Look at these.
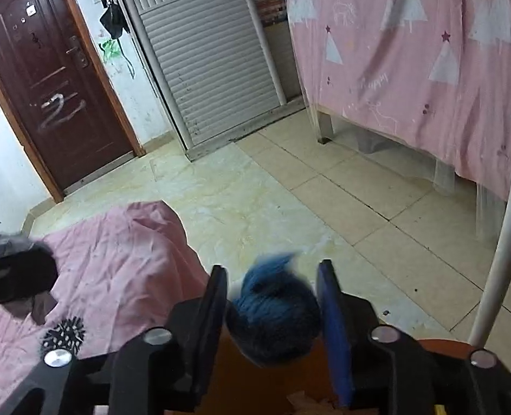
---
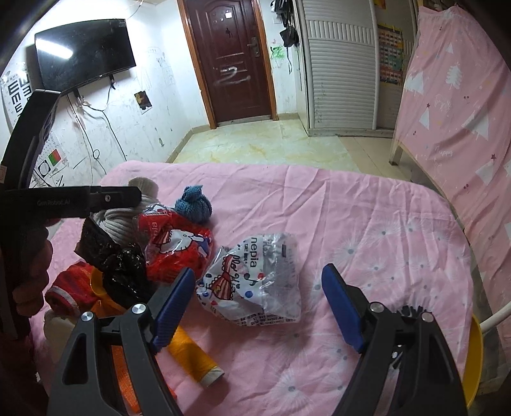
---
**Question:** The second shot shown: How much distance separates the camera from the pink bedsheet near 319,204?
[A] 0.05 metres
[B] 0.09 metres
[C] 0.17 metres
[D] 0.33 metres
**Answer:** C

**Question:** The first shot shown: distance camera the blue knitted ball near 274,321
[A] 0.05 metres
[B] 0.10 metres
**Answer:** B

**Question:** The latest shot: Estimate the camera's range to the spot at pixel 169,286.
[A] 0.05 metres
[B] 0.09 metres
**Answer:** B

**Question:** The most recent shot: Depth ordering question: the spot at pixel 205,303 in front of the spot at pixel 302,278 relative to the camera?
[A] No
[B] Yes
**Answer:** B

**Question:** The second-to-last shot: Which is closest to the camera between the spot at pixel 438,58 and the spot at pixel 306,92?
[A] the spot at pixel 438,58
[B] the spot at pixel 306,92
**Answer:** A

